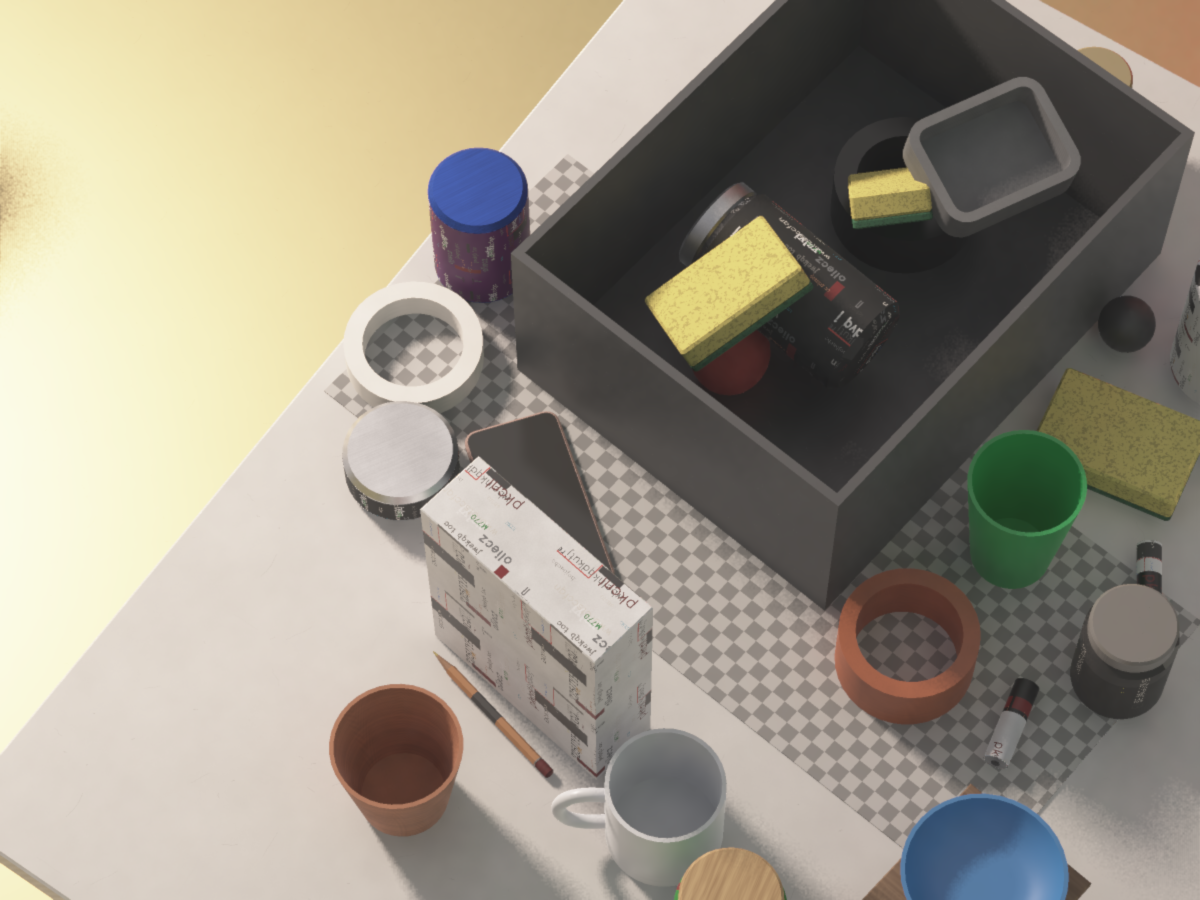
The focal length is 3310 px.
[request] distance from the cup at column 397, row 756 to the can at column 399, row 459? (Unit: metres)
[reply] 0.22 m
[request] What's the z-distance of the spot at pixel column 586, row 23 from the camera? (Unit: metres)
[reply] 3.38 m
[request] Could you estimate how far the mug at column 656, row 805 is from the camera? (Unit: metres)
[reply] 2.32 m
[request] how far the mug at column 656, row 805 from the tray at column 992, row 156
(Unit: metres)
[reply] 0.54 m
